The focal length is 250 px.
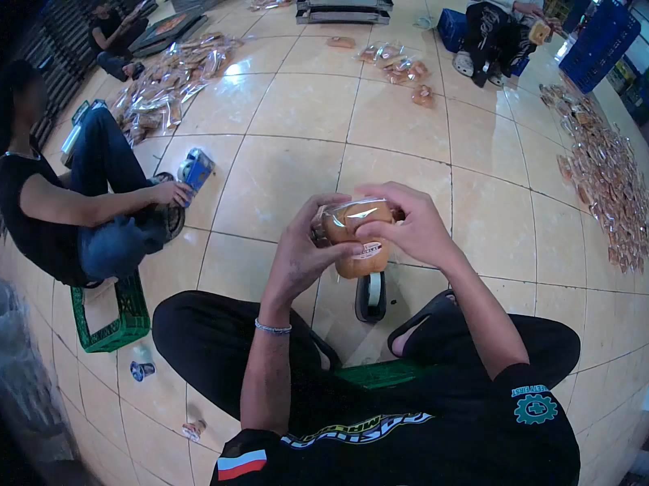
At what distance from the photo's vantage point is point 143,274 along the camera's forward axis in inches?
30.11

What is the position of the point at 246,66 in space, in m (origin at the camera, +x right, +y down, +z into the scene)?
(-0.432, -0.911, 1.010)

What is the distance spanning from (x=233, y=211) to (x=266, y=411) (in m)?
0.649

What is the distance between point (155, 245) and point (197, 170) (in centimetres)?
30.0

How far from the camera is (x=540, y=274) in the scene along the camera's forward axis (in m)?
0.694

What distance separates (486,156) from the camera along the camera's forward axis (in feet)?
2.696

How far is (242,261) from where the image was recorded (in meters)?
0.737

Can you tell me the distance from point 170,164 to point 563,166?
1.884 meters

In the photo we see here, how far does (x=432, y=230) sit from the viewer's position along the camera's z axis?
28.9 centimetres

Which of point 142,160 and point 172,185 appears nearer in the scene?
point 172,185

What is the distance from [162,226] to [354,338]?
0.704 metres

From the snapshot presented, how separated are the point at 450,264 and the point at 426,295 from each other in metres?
0.451

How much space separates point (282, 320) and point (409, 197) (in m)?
0.222

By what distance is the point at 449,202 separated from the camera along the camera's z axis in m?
0.778

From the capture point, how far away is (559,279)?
674 millimetres

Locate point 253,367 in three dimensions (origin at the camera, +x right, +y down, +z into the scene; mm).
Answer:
(-97, 164, 290)

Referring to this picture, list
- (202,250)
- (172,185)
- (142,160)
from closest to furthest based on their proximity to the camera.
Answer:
(172,185), (202,250), (142,160)

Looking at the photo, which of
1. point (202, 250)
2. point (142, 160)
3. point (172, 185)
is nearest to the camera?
point (172, 185)

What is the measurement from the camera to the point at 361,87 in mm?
910

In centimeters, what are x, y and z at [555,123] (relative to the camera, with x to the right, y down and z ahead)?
(140.3, -75.2, 89.0)

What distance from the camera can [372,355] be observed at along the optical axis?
26.20 inches
